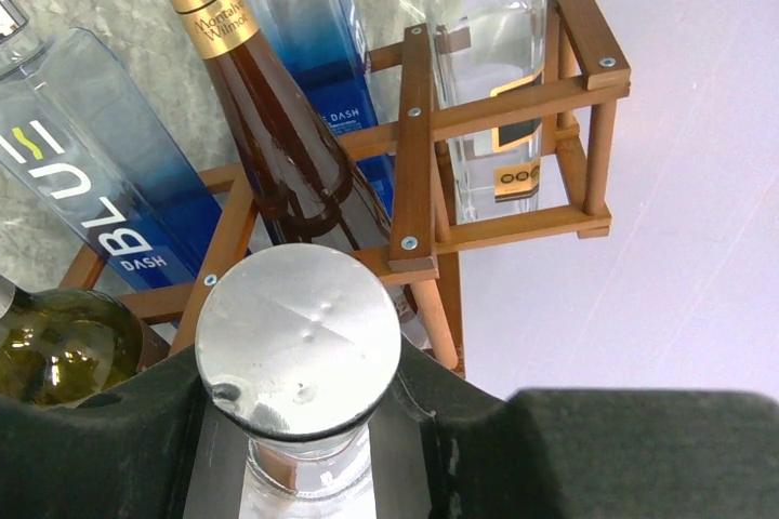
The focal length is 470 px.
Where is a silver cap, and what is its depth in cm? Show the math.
Location: (299, 324)
Opposite edges: (263, 251), (332, 434)
Span in pixels = √((332 − 263)² + (434 − 251)²) = 196 px
Physical span ≈ 3.3 cm
Distance = focal length × physical span ÷ span in pixels = 470 × 3.3 ÷ 196 = 7.9 cm
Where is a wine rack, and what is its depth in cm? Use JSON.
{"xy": [585, 75], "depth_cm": 25.6}
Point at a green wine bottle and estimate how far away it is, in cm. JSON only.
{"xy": [54, 341], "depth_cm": 19.7}
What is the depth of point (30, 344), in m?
0.19
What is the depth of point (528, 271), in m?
0.48
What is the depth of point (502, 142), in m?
0.33
